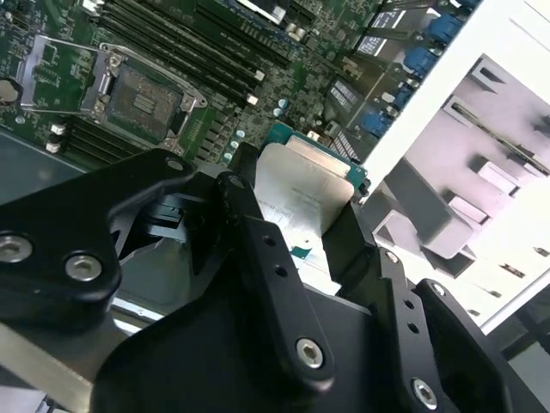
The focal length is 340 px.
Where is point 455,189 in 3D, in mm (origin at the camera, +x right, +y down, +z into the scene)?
(202, -17, 377)

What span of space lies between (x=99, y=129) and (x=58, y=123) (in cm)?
3.4

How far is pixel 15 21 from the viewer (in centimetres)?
27.7

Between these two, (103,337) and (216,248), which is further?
(216,248)

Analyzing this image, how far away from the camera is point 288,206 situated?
0.471ft

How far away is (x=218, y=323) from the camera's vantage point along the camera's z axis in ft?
0.23

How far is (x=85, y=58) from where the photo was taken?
0.991 ft

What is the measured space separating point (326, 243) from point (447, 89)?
10.2 centimetres

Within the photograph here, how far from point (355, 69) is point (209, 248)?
0.644 ft

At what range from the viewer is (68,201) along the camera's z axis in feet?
0.24

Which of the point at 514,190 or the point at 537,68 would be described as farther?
the point at 514,190

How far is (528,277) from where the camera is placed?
0.45 m

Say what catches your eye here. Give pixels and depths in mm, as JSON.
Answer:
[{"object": "dark square socket", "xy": [147, 102], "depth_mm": 319}, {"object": "cpu", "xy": [301, 194], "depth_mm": 142}]

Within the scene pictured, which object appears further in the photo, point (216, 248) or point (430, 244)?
point (430, 244)

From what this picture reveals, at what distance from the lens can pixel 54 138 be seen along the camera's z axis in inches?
12.50

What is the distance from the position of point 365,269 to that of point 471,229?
0.544 feet

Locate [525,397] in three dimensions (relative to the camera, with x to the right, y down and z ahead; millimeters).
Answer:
(61, 47, 82)

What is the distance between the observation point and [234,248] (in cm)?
8.7
